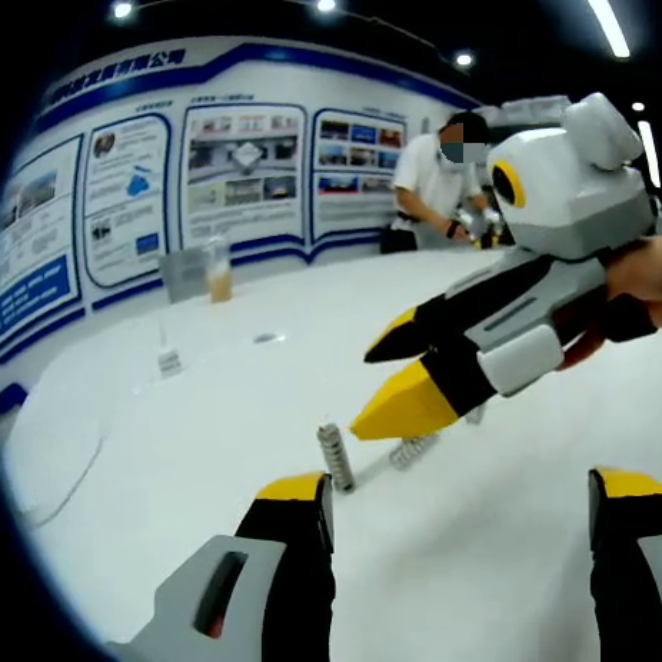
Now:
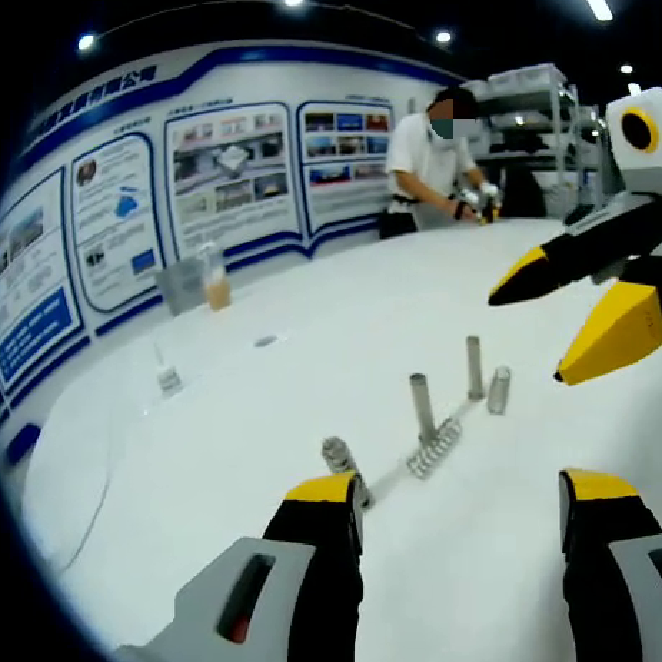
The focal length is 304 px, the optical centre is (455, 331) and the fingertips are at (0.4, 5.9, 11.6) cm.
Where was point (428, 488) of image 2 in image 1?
[406, 478]
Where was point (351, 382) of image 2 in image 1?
[342, 383]
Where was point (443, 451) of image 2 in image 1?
[421, 449]
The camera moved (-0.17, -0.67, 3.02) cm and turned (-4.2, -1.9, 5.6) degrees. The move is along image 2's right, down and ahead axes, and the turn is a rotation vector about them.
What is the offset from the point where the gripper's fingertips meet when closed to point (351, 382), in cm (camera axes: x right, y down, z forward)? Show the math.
Match in image 1: (342, 383)
Lens distortion: too large to triangulate
Depth ≈ 30.0 cm
Right of the camera ≈ -10.8 cm
Down from the camera ≈ 5.3 cm
From the fingertips = (right, down, depth) − fingertips = (-10.8, 5.3, 30.0) − (0.4, 5.9, 11.6) = (-11.2, -0.6, 18.4) cm
If I closed now, would that point be between the fingertips? no
